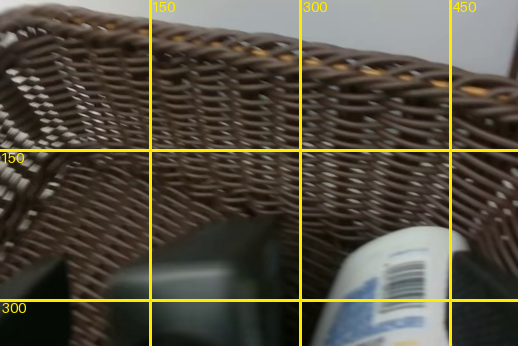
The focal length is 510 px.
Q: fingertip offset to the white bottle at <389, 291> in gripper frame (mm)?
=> right: 44 millimetres, then down: 34 millimetres, then forward: 39 millimetres
